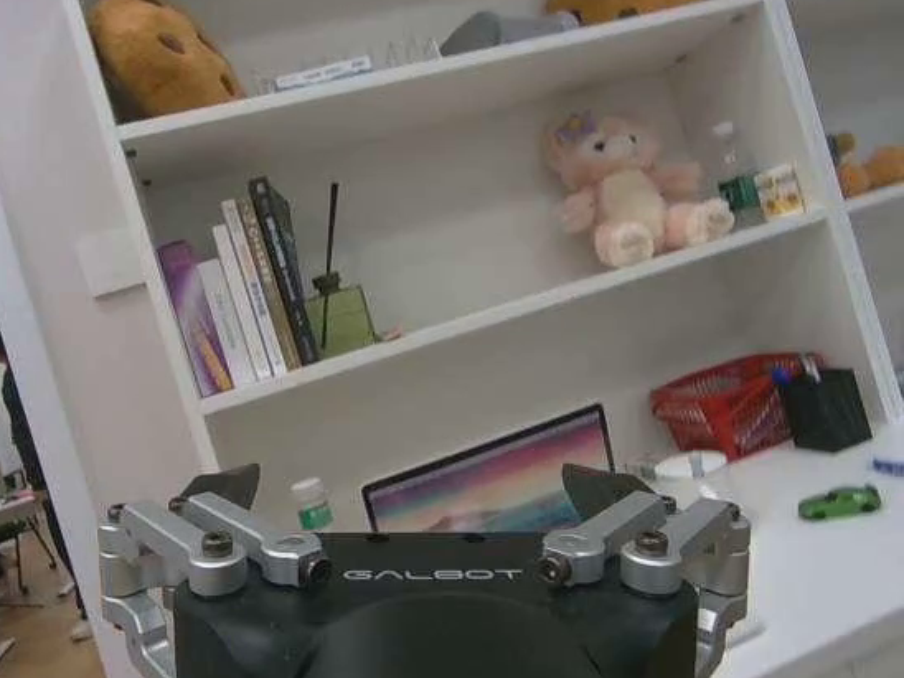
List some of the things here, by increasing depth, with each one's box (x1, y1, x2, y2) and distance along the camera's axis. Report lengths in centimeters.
1. laptop: [361, 404, 614, 533]; 72.8 cm
2. green toy car: [798, 485, 883, 521]; 74.0 cm
3. white mug: [652, 450, 737, 510]; 75.8 cm
4. plastic bottle: [290, 478, 333, 531]; 81.3 cm
5. book: [157, 241, 233, 398]; 83.6 cm
6. book: [198, 259, 256, 388]; 84.2 cm
7. book: [213, 224, 272, 381]; 84.5 cm
8. book: [221, 200, 287, 376]; 84.7 cm
9. book: [236, 198, 300, 370]; 85.2 cm
10. book: [249, 177, 320, 365]; 85.7 cm
11. black pen holder: [779, 370, 873, 452]; 92.2 cm
12. red plastic basket: [650, 353, 823, 462]; 99.2 cm
13. pink teddy bear: [546, 114, 734, 269]; 102.1 cm
14. plastic bottle: [713, 122, 764, 228]; 105.9 cm

